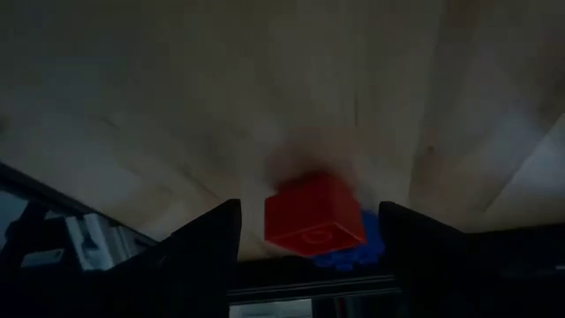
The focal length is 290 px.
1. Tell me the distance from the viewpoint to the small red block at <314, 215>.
11.1 centimetres
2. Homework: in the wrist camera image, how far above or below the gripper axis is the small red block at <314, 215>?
0.3 centimetres down
